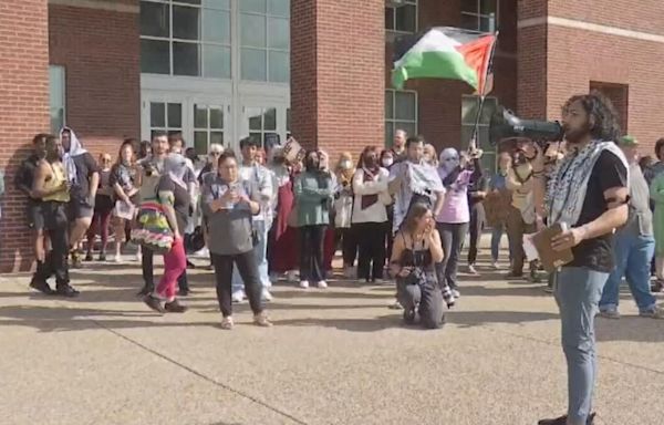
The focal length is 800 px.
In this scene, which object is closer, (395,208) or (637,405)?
(637,405)

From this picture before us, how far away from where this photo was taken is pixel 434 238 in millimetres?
7727

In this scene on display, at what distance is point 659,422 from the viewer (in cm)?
485

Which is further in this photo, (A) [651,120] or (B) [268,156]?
(A) [651,120]

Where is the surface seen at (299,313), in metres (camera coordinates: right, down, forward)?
(-0.33, 1.03, 8.12)

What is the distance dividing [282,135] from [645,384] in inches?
539

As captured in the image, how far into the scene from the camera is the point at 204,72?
17250mm

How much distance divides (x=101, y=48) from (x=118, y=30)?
0.52 metres

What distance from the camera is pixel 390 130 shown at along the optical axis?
1922cm

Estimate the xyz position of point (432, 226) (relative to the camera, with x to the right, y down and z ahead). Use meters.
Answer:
(0.97, 0.13, 7.70)

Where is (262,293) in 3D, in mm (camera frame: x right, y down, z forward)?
(-742, 873, 8570)

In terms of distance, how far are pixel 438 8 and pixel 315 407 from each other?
627 inches

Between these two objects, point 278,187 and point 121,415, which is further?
point 278,187

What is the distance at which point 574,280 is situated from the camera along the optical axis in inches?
171

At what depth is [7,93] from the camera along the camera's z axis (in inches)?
408

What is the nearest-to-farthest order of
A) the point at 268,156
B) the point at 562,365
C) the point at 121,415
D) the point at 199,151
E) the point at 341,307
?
the point at 121,415 < the point at 562,365 < the point at 341,307 < the point at 268,156 < the point at 199,151

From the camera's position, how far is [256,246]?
7.70 metres

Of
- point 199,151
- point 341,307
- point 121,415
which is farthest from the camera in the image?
point 199,151

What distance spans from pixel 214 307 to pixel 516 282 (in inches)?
166

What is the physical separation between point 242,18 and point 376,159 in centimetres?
855

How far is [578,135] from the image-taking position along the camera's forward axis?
4.45 metres

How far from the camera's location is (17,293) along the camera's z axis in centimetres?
898

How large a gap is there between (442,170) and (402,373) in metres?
3.45
